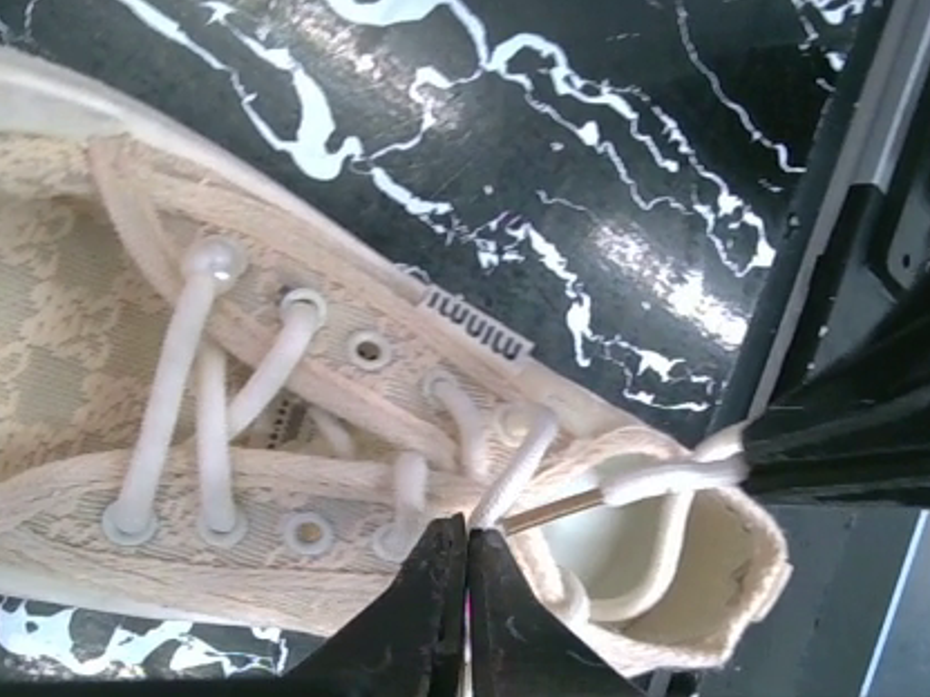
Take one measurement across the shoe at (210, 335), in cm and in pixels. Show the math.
True span ≈ 8.6 cm
Edge pixels: (162, 614), (240, 163)
Apparent span = √((240 - 162)² + (614 - 163)²) = 458 px
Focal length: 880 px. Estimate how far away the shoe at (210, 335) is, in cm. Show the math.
Depth = focal length · true span / apparent span = 880 · 8.6 / 458 = 16.5 cm
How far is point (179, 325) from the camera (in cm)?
14.3
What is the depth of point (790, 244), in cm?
34.2
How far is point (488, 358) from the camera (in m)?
0.177
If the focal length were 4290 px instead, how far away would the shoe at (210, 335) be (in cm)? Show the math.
Depth = focal length · true span / apparent span = 4290 · 8.6 / 458 = 80.6 cm
